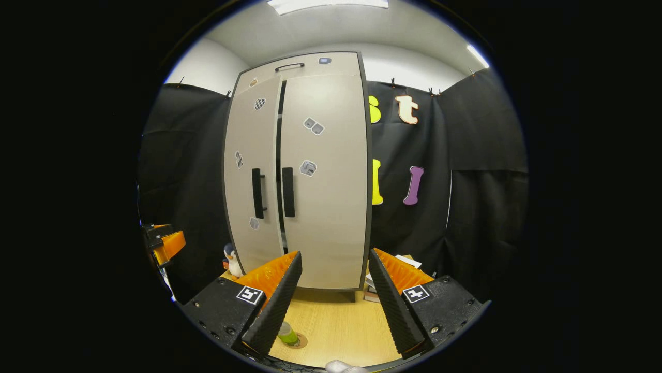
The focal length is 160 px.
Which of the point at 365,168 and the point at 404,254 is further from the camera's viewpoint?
the point at 404,254

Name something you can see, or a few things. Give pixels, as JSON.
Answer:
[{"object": "round brown coaster", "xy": [302, 341]}]

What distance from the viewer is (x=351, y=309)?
0.444m

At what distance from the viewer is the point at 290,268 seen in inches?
4.50

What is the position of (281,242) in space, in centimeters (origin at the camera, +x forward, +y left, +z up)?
(45.2, 15.6, -15.4)

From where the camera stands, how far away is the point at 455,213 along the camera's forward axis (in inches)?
33.15

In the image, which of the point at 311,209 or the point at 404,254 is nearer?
the point at 311,209

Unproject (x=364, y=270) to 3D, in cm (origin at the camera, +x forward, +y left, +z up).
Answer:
(45.8, -10.9, -26.9)

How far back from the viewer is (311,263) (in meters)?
0.461

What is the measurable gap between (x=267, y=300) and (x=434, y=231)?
48.29 inches

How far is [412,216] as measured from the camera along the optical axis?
3.190ft

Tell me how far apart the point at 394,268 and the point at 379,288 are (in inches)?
0.91

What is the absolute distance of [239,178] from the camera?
0.431m

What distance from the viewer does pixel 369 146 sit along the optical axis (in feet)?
1.304

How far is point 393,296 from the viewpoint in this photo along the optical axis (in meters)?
0.072

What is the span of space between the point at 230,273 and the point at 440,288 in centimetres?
93.6

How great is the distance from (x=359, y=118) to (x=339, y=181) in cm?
21.4

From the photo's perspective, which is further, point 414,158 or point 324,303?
point 414,158
